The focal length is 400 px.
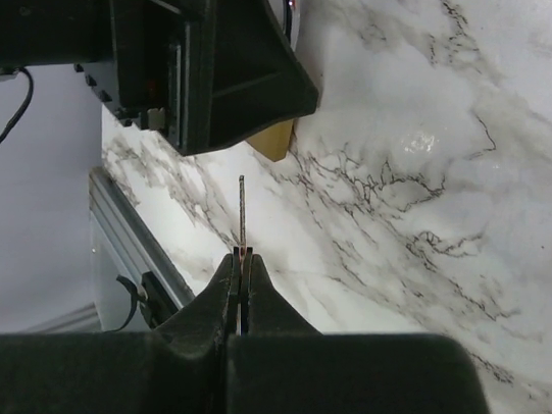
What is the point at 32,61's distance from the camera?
0.137 m

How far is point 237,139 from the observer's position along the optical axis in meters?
0.170

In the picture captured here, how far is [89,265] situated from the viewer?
0.646 m

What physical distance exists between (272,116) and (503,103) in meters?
0.093

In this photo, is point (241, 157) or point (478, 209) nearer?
point (478, 209)

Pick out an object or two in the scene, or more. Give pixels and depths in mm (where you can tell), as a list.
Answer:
- padlock (269, 140): 227 mm
- thin key (242, 215)

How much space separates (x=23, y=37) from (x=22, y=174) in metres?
0.436

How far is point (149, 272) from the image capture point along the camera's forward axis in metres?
0.454

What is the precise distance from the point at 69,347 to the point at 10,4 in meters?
0.131

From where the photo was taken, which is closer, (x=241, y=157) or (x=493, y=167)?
(x=493, y=167)

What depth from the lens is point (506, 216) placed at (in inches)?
6.05

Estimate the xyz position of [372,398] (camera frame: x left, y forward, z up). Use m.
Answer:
(-0.007, 0.031, -0.015)

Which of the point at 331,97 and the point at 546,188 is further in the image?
the point at 331,97

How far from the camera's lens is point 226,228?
310mm

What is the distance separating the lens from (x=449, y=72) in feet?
0.521

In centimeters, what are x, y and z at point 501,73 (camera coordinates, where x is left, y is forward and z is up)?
(-8.0, 14.5, 4.8)

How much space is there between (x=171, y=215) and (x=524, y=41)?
0.311m

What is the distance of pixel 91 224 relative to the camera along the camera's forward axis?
1.961ft
